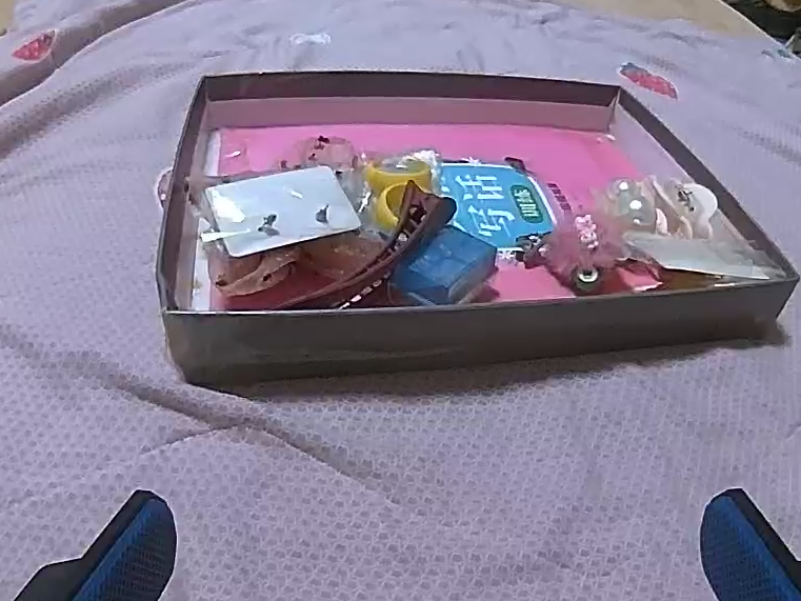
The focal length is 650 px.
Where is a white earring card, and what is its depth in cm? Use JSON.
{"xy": [280, 208], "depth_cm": 28.0}
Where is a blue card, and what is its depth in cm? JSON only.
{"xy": [498, 203], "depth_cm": 36.7}
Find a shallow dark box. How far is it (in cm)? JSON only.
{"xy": [479, 341], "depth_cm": 26.3}
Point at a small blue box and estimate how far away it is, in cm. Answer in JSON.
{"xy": [441, 269], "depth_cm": 27.9}
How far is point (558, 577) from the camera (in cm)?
21.2
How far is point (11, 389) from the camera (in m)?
0.227
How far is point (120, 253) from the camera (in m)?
0.300
